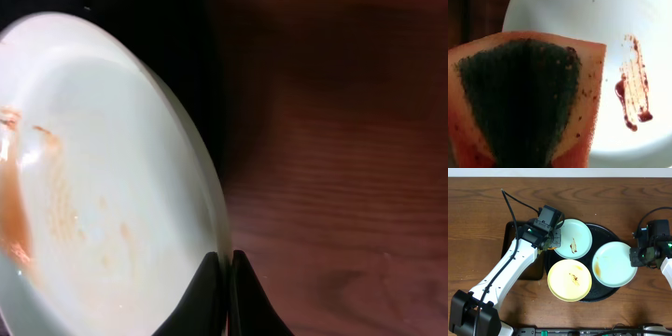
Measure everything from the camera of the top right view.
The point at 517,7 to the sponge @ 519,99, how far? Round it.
About 6 in.
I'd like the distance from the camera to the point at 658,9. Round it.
About 9 in.
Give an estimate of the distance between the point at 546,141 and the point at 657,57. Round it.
About 7 in.
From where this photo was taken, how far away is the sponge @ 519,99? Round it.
About 3 in.
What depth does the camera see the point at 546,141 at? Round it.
About 3 in.
